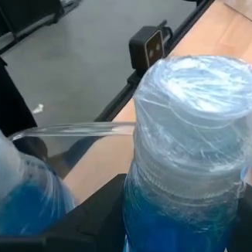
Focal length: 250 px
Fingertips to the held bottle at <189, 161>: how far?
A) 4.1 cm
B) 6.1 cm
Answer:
A
